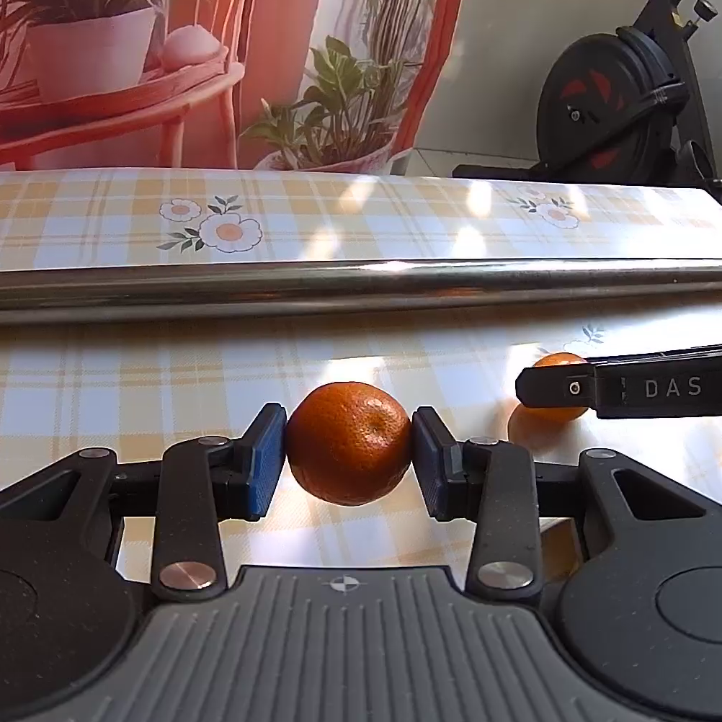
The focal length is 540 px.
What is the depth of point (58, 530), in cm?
6.5
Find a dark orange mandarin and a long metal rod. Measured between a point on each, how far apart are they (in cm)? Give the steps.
Dark orange mandarin: at (346, 437), depth: about 12.6 cm
Long metal rod: at (197, 291), depth: about 24.9 cm
Difference in the image plane: about 7.8 cm
Depth difference = 24.9 - 12.6 = 12.3 cm
Total distance = sqrt(difference in the image plane^2 + depth difference^2) = sqrt(7.8^2 + 12.3^2) = 14.6 cm
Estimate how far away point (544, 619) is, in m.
0.05
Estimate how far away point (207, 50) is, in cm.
56.5
